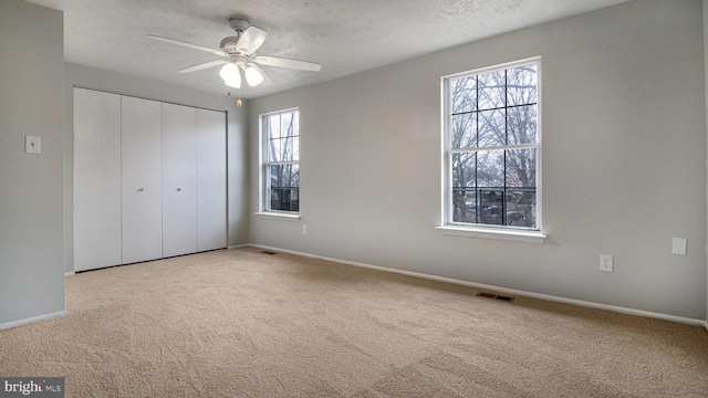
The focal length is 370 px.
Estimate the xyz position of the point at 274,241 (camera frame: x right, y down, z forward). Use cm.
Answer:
(-118, 64, 546)

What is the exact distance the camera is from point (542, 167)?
3117mm

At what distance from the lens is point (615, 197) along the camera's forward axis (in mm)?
2791

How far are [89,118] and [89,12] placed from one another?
1.70 m

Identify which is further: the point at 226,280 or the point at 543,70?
the point at 226,280

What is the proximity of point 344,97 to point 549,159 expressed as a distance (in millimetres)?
2458

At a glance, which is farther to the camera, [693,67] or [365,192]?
[365,192]

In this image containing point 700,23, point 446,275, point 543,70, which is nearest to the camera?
point 700,23

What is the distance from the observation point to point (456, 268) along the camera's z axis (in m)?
3.63

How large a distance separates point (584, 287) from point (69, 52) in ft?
17.3

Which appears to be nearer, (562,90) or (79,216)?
(562,90)

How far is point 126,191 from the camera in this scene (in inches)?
177

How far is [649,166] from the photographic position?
265cm

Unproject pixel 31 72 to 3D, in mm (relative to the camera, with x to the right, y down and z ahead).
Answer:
(-2351, -923, 2662)

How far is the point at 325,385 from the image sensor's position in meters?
1.80

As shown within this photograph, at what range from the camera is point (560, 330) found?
2459 millimetres

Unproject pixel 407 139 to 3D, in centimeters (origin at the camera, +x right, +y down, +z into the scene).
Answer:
(58, -64, 395)

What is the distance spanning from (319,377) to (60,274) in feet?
7.59

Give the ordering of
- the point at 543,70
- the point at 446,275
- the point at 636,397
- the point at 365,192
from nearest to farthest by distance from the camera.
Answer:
1. the point at 636,397
2. the point at 543,70
3. the point at 446,275
4. the point at 365,192

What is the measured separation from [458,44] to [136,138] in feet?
12.9

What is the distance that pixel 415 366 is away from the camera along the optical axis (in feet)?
6.52

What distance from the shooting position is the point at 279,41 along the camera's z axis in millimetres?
3398

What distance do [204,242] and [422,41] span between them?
13.1ft
